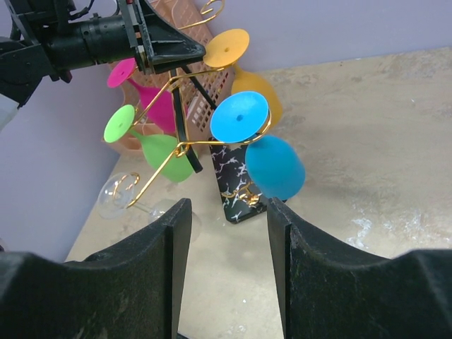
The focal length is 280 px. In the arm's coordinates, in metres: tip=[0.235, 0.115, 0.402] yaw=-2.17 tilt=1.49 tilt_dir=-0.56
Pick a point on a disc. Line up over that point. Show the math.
Disc: at (241, 114)
Going straight down, the gripper lands at: (340, 304)
Gap right in the image ~ -0.036 m
Gap up in the image ~ 0.174 m
Image right, in the arm's axes = (cos(yaw), sin(yaw)) = (cos(-2.17), sin(-2.17)) = (-0.564, -0.826)
Image up, in the arm's axes = (-sin(yaw), cos(yaw)) = (0.826, -0.564)
Move = gap right * image right + gap up * image up = -0.036 * (-0.564, -0.826) + 0.174 * (0.826, -0.564) = (0.164, -0.068) m
New position = tip + move = (0.235, 0.115) + (0.164, -0.068) = (0.399, 0.047) m
Distance to move = sqrt(0.164**2 + (-0.068)**2) = 0.178 m
Lined up before moving (within 0.02 m)? 0.178 >= 0.02, so no
